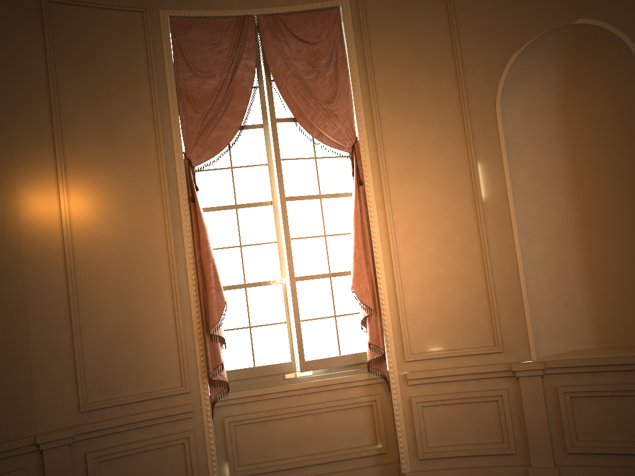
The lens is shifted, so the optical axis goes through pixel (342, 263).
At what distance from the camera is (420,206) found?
408 centimetres

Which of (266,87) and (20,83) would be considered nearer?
(20,83)

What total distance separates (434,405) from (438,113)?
2.14 meters

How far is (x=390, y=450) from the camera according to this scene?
4.28 meters

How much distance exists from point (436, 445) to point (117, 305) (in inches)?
96.8

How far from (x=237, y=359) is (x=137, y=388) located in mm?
766

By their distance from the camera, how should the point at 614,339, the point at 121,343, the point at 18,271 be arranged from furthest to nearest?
1. the point at 614,339
2. the point at 121,343
3. the point at 18,271

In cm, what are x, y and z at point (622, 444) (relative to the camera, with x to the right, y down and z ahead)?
(182, 117, 357)

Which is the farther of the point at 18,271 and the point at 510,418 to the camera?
the point at 510,418

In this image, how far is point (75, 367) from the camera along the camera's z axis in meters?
3.57

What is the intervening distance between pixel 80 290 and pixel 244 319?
46.1 inches

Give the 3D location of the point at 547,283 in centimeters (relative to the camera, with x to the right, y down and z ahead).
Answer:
(151, 15, 407)

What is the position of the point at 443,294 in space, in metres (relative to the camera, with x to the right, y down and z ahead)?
(0.74, 0.23, 4.02)

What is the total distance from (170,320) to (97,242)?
0.72m

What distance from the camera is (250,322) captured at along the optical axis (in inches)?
167

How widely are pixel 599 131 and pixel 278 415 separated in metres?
3.19

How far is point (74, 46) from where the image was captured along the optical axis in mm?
3794

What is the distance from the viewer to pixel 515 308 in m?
3.88

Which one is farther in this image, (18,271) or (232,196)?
(232,196)

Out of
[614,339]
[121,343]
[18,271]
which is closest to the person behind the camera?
[18,271]

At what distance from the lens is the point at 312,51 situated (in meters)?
4.21

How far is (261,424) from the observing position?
4.19 metres

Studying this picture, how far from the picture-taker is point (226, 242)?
426 centimetres
